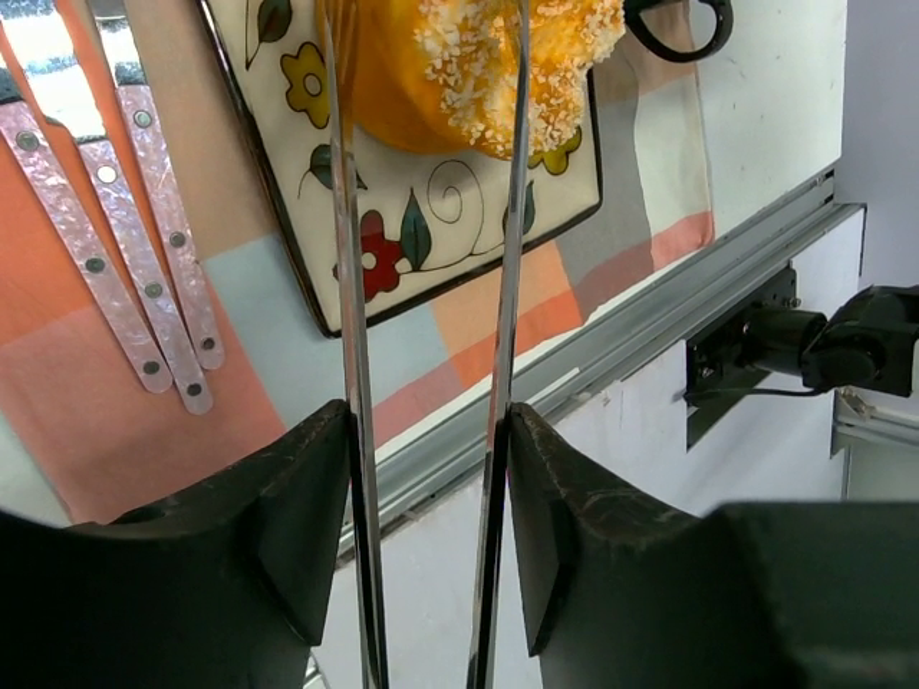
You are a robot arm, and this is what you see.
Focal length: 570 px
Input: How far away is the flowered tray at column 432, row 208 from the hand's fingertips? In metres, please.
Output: 0.173
